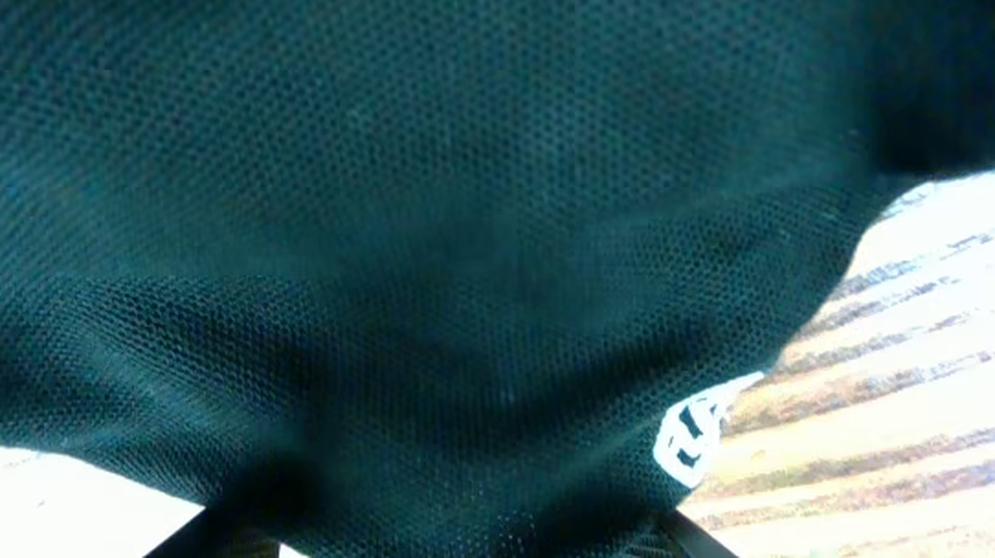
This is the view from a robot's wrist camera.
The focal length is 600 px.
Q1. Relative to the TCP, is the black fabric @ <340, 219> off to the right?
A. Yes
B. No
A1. B. No

